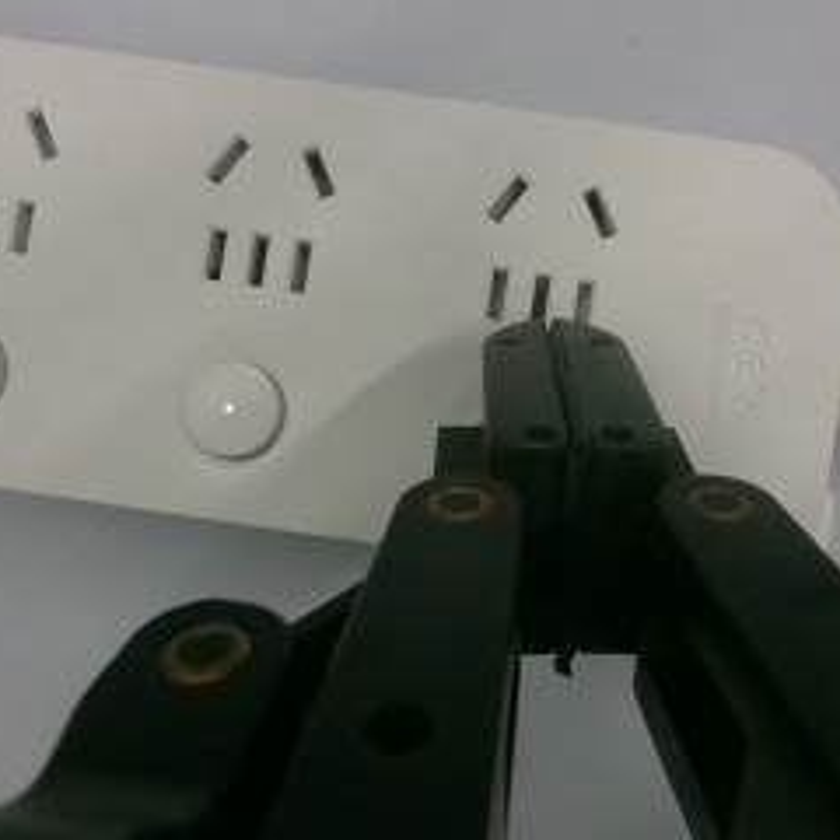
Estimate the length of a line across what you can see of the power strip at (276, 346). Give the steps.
True size: about 6.7 cm
Opposite edges: (251, 524), (314, 84)
Apparent size = sqrt((314 - 251)^2 + (524 - 84)^2) = 444 px
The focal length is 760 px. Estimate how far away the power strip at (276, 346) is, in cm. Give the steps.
Distance from the camera = focal length * true size / apparent size = 760 * 6.7 / 444 = 11.5 cm
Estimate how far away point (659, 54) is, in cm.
14.6
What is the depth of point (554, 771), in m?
0.141
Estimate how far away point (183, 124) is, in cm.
11.4
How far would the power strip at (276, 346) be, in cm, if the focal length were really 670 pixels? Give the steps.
Distance from the camera = focal length * true size / apparent size = 670 * 6.7 / 444 = 10.1 cm
